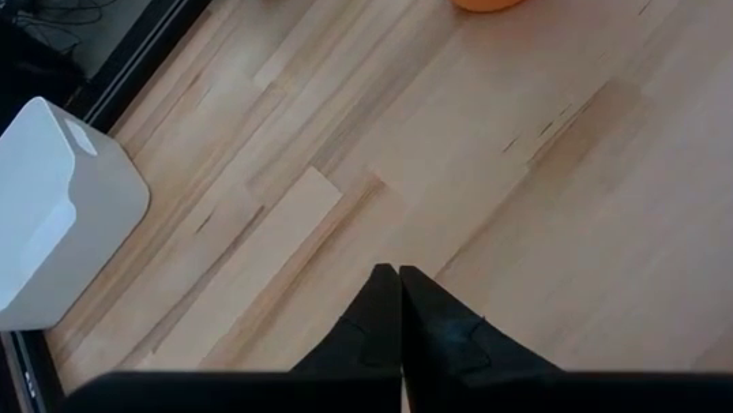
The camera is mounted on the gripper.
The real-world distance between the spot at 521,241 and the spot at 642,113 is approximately 10.1 cm.
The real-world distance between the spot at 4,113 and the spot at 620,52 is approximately 261.6 cm.
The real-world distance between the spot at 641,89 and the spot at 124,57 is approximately 49.5 cm.
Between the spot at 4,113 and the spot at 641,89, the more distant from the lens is the spot at 4,113.
